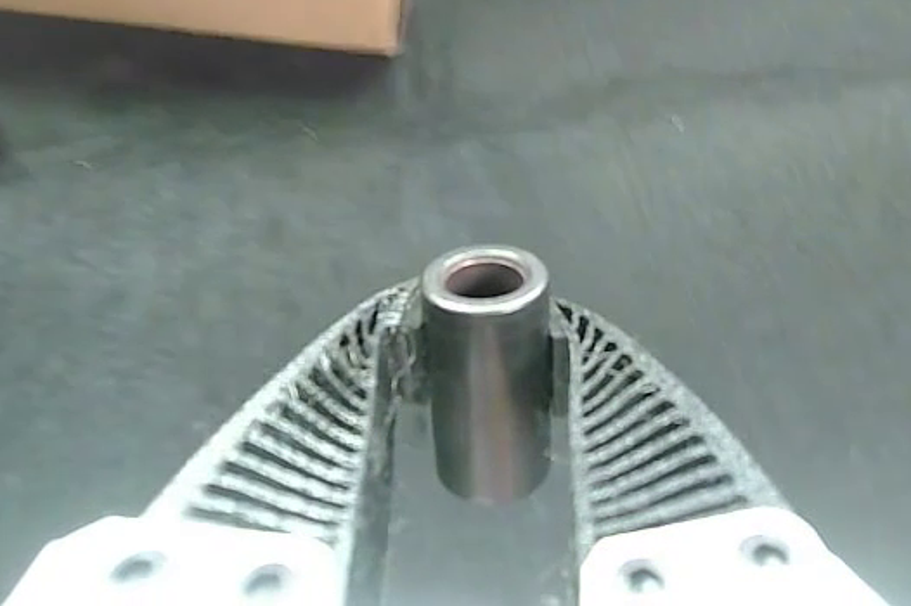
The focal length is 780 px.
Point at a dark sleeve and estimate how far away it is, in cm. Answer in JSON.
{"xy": [482, 373], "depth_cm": 11.6}
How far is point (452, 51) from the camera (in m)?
0.256
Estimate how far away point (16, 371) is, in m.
0.187
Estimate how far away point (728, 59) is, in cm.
27.8
